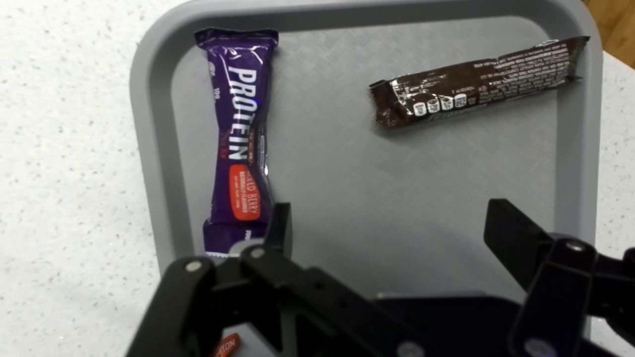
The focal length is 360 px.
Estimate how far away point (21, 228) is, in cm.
25.0
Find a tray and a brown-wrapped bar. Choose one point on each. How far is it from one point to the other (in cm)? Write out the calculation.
Tray: pixel (348, 173), depth ≈ 25.6 cm
Brown-wrapped bar: pixel (481, 85), depth ≈ 22.2 cm
Gap in the image plane ≈ 9.6 cm
Depth gap = 25.6 - 22.2 = 3.4 cm
Distance = √(gap in the image plane² + depth gap²) = √(9.6² + 3.4²) = 10.2 cm
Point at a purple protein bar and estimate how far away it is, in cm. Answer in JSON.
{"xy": [240, 124], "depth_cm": 21.5}
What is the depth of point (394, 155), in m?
0.26
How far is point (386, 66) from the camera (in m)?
0.25
